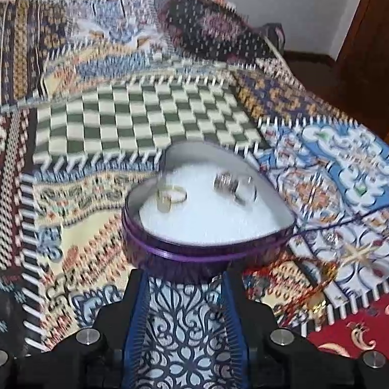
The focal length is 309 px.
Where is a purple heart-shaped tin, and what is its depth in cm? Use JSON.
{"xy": [180, 254], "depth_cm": 15.6}
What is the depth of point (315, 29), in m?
1.731
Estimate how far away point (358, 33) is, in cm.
162.2
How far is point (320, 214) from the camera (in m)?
0.231
